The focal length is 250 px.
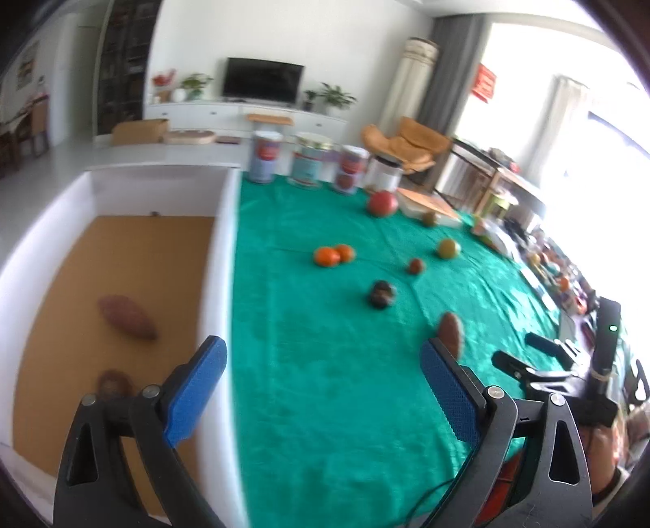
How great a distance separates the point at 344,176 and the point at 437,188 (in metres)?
2.32

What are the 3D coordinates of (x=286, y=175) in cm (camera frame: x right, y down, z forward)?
(-9.3, -24.4, 62.2)

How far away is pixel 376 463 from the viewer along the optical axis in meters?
0.19

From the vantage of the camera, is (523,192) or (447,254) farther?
(523,192)

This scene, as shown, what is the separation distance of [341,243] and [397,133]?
2463 mm

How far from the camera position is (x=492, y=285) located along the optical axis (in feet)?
1.64

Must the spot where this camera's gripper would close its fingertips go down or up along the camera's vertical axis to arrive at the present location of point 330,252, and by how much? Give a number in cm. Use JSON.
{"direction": "up", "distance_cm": 5.9}

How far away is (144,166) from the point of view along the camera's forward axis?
0.31 meters

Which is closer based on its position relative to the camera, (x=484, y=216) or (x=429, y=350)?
(x=429, y=350)

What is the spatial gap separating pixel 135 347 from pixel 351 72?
3172mm

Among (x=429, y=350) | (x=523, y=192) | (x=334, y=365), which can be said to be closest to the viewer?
(x=429, y=350)

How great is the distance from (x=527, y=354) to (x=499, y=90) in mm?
3073

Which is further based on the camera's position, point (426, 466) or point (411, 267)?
point (411, 267)

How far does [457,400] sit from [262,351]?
22.8 centimetres

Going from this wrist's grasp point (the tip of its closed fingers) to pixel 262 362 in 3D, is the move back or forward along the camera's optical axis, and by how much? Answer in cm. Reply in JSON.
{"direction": "forward", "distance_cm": 12.4}

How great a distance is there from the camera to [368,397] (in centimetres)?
25.1

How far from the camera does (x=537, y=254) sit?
79.5 cm

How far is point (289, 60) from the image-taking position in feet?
6.71

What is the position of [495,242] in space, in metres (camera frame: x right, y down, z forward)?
(0.538, -0.080, 0.641)

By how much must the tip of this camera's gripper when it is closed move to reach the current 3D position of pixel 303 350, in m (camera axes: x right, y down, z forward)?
(-0.021, 0.060, 0.149)

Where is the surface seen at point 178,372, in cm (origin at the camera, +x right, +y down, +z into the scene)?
(-5.4, 3.9, 7.8)

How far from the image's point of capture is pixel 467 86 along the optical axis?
174.9 cm

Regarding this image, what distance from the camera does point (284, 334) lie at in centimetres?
28.9

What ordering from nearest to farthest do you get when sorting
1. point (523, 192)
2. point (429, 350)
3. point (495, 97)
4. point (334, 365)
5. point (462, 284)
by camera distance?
point (429, 350) < point (334, 365) < point (462, 284) < point (495, 97) < point (523, 192)

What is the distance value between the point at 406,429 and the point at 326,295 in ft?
0.68

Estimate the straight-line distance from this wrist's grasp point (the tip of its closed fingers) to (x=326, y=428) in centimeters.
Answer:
15.3

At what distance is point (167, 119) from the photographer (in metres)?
2.04
